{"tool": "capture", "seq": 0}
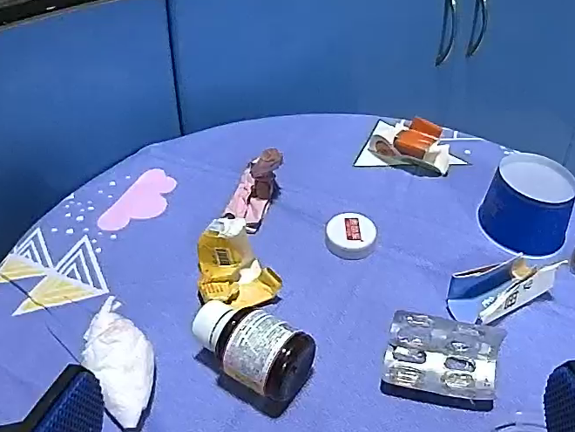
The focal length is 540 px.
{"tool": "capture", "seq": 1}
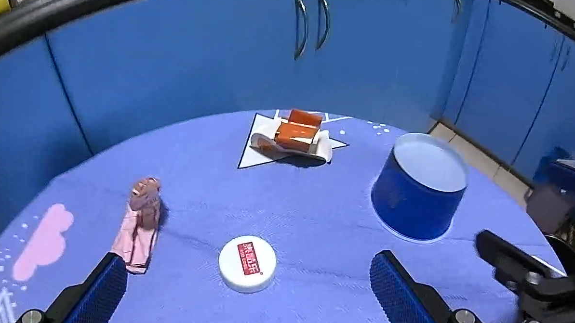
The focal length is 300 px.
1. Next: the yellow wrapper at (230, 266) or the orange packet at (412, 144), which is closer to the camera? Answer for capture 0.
the yellow wrapper
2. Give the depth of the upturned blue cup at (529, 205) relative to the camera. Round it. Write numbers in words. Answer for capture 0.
thirty-nine centimetres
